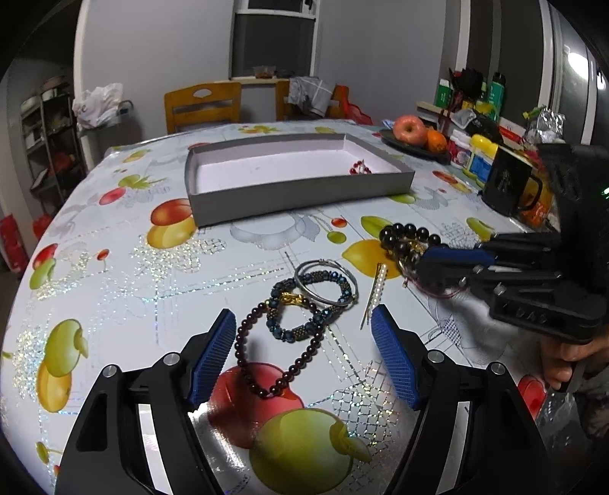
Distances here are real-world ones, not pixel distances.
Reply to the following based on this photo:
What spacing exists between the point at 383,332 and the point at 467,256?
0.318 feet

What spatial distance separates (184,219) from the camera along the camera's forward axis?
23.2 cm

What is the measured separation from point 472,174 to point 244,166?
51.6 centimetres

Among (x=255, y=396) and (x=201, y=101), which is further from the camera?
(x=201, y=101)

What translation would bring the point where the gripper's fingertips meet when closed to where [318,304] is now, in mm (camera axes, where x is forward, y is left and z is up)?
(35, -10, -3)

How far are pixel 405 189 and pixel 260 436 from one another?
332mm

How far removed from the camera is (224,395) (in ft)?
0.358

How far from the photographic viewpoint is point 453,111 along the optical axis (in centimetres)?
77.4

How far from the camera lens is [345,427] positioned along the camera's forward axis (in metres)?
0.100

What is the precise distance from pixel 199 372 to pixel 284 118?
134.0 centimetres

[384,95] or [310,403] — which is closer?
[310,403]

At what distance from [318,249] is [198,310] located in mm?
115

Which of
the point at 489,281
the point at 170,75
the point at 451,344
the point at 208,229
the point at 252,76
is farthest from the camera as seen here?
the point at 252,76

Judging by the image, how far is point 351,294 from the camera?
0.170 metres

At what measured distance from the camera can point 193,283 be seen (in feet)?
0.553

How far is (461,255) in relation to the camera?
0.144m

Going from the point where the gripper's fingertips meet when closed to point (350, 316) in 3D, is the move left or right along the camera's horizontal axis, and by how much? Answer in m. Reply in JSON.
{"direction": "right", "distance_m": 0.032}

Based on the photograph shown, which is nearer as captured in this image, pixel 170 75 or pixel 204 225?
pixel 204 225

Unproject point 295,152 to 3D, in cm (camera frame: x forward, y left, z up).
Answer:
(40.1, 1.6, 18.1)

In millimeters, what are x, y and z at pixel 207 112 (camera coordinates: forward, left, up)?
(993, 509, 730)

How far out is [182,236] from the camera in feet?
0.687

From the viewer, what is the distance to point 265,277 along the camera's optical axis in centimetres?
18.0

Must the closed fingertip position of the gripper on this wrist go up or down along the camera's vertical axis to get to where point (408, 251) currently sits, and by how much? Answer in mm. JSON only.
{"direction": "up", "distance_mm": 35}

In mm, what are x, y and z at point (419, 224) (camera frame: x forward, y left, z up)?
(257, -137, 32)

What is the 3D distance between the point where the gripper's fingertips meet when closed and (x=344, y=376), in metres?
0.047

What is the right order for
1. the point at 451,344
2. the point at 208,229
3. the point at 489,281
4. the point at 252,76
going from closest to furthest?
the point at 489,281, the point at 451,344, the point at 208,229, the point at 252,76

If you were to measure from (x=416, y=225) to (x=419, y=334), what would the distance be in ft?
0.490
